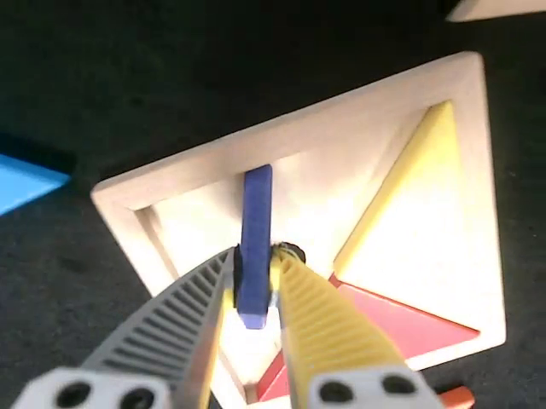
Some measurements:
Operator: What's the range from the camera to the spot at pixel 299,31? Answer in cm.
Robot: 10.9 centimeters
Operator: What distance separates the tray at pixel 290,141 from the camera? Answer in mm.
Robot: 117 millimeters
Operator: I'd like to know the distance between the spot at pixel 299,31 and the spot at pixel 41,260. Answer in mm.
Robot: 113 millimeters
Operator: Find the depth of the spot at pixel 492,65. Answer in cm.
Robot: 11.6 centimeters
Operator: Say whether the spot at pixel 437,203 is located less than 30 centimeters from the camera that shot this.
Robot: Yes
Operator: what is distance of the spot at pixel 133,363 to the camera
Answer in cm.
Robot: 8.1 centimeters
